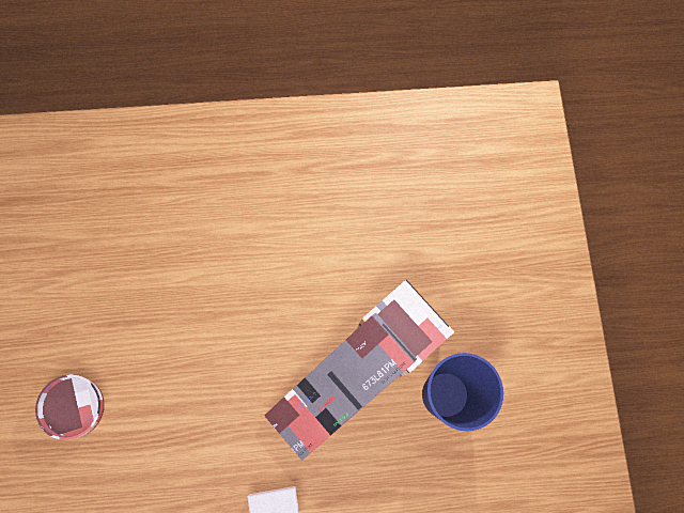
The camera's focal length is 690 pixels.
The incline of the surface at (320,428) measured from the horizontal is 30 degrees.
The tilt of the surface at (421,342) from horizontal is 0 degrees.
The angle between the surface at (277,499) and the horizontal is 0 degrees.
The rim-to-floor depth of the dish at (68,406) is 0.015 meters.
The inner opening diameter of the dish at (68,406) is 0.068 meters.
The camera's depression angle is 76 degrees.
